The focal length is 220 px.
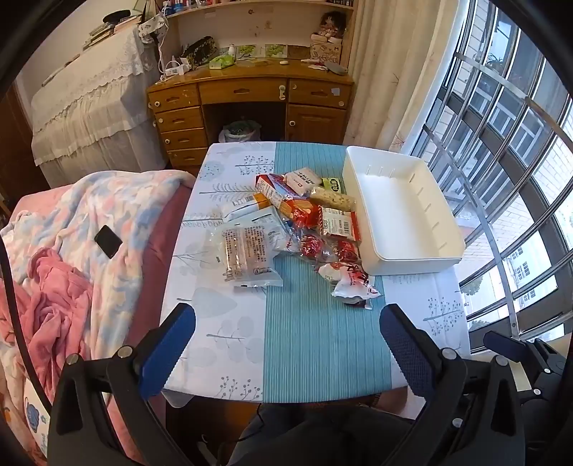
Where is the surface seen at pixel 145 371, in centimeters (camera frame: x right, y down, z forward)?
(-5.4, 5.0, 6.2)

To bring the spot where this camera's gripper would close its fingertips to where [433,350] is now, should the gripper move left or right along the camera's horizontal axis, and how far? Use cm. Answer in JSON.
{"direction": "right", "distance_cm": 6.3}

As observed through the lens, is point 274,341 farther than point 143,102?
No

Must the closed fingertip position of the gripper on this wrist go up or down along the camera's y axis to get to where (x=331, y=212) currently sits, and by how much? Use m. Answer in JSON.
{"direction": "up", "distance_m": 0.096}

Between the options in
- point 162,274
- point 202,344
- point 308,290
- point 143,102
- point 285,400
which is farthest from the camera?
point 143,102

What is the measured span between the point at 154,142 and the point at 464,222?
249.2cm

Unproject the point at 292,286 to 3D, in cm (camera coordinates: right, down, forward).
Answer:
(1.2, 8.1, 40.3)

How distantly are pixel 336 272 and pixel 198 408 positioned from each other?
1008 mm

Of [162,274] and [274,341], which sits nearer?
[274,341]

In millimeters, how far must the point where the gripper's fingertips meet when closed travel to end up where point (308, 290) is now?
279

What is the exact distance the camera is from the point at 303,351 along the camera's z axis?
0.34 metres

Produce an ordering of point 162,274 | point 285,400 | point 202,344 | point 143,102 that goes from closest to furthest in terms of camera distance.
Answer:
point 285,400
point 202,344
point 162,274
point 143,102

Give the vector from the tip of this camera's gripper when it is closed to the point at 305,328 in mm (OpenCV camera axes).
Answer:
(35, 113, 234)

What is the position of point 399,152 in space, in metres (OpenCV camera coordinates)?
(0.396, -0.313, 0.645)

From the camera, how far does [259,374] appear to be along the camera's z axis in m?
0.32

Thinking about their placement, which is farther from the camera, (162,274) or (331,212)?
(162,274)

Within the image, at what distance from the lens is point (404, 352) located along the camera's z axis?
84 mm

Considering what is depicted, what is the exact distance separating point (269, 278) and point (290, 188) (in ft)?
0.67

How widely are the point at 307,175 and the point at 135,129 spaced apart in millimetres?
1243

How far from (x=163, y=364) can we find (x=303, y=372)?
0.31 m

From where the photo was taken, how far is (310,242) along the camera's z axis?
40.4 centimetres

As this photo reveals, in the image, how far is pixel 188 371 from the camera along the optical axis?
0.31 meters

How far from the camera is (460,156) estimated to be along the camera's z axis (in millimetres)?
551

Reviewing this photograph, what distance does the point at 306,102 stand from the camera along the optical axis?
1.02 m

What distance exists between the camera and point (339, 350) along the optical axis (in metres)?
0.34

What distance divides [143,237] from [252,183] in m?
0.36

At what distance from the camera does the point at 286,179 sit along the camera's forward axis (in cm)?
46.2
